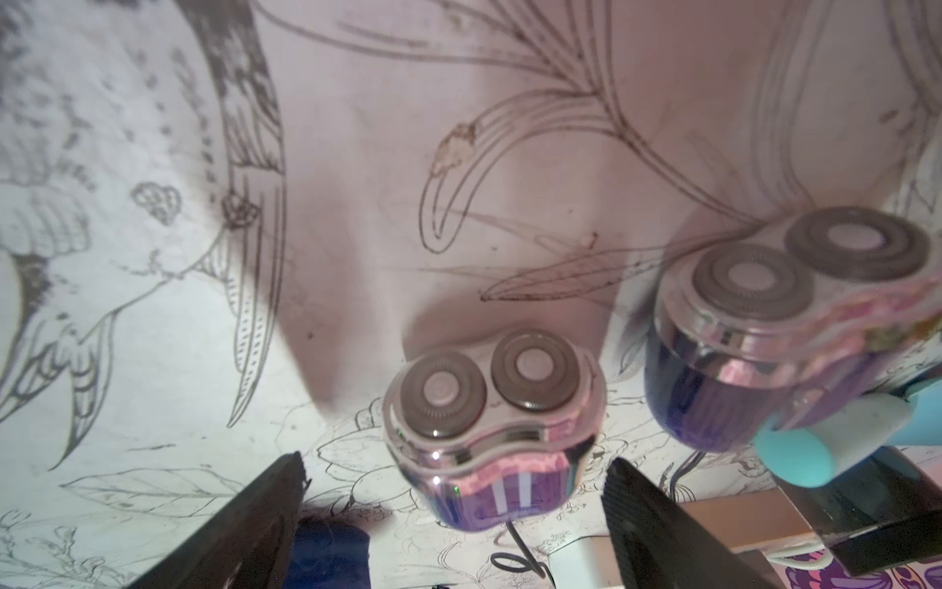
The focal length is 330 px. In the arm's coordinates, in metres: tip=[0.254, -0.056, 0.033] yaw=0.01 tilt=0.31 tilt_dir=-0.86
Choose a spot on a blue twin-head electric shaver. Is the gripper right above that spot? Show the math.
Blue twin-head electric shaver: pixel (489, 433)
Where the gripper would land: (455, 475)
Error right in the image: about 0.006 m
Error up in the image: about 0.027 m
Image right, in the arm's axes = (cos(yaw), sin(yaw)) = (cos(0.01), sin(0.01)) = (1.000, 0.010)
Image up, in the arm's axes = (-sin(yaw), cos(yaw)) = (-0.010, 1.000)
Move = error right * image right + error up * image up = 0.006 * (1.000, 0.010) + 0.027 * (-0.010, 1.000) = (0.006, 0.027) m
Goal = tip + move = (0.254, -0.056) + (0.006, 0.027) = (0.260, -0.029) m
Distance to move = sqrt(0.006^2 + 0.027^2) = 0.028 m
Lined up (within 0.02 m)? 0.028 >= 0.02, so no
